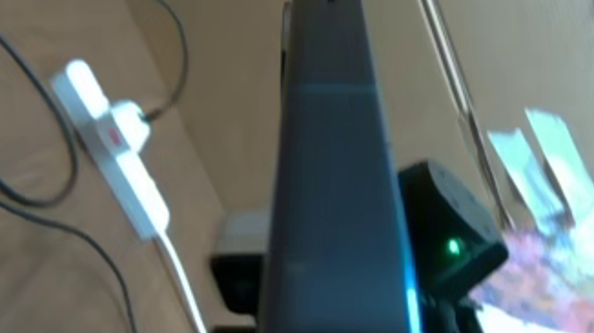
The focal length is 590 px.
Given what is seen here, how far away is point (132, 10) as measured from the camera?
3.132 feet

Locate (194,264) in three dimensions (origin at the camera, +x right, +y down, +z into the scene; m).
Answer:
(-0.137, 0.131, 0.785)

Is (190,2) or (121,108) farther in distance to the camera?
(190,2)

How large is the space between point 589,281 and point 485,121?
351 mm

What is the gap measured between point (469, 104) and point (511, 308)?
383mm

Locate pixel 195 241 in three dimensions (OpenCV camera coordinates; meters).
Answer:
(-0.142, 0.105, 0.825)

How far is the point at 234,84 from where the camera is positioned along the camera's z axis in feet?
3.199

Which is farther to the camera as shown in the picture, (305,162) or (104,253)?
(104,253)

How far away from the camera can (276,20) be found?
3.101 feet

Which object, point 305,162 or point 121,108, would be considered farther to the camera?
point 121,108

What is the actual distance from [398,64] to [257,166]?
0.284m

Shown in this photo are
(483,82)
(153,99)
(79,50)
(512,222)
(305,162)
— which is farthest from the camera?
(512,222)

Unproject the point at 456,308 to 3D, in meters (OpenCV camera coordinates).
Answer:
(0.099, 0.088, 0.366)

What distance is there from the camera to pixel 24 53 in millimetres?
582

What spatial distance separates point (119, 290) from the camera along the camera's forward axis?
1.897ft

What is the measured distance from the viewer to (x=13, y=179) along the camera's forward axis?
1.588 feet

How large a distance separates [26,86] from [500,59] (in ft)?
2.291

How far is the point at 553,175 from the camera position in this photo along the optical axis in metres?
0.989

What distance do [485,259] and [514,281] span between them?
0.791m

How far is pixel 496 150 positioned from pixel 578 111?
5.53 inches

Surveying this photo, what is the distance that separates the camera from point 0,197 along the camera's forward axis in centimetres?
45.9

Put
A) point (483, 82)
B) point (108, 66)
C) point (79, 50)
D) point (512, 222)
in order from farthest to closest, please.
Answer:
point (512, 222)
point (483, 82)
point (108, 66)
point (79, 50)

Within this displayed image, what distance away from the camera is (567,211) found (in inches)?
39.58
